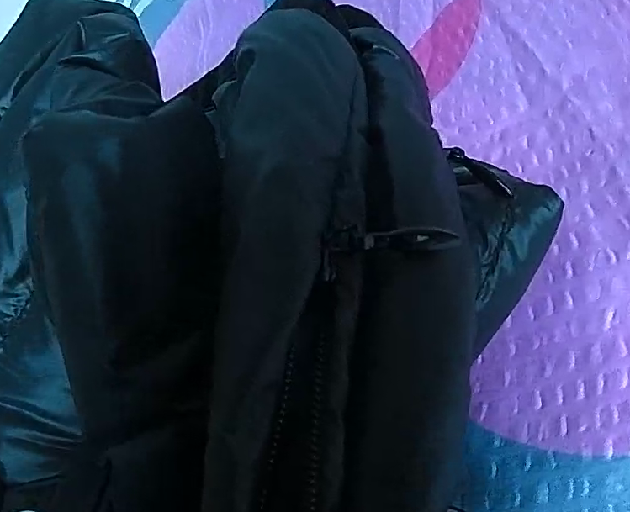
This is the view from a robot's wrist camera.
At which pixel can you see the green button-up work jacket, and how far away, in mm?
not in the image
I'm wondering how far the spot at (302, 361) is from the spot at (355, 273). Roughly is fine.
17 millimetres
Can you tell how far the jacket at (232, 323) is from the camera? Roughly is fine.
80 millimetres
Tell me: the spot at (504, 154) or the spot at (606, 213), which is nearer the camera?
the spot at (606, 213)
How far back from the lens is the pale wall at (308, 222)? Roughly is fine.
not in this picture
